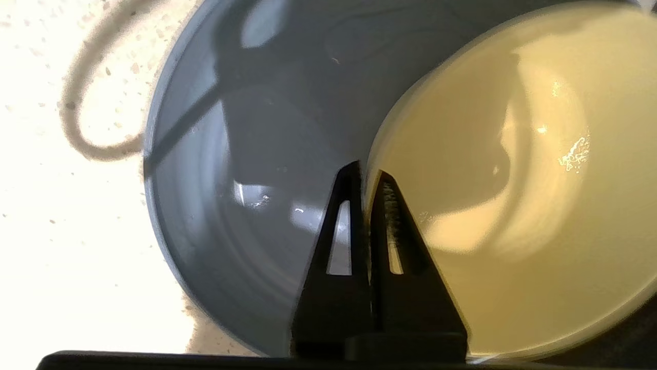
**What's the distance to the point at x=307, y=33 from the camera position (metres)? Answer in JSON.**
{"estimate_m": 0.141}

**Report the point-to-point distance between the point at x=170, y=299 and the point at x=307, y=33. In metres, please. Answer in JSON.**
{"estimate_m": 0.163}

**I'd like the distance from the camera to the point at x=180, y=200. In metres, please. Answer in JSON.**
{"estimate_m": 0.158}

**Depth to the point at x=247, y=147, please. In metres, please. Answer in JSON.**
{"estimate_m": 0.158}

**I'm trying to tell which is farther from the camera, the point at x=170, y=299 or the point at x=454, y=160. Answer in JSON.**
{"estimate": "point at x=170, y=299"}

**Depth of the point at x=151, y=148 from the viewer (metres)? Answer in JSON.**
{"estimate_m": 0.149}

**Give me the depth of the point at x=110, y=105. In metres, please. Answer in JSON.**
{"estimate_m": 0.148}

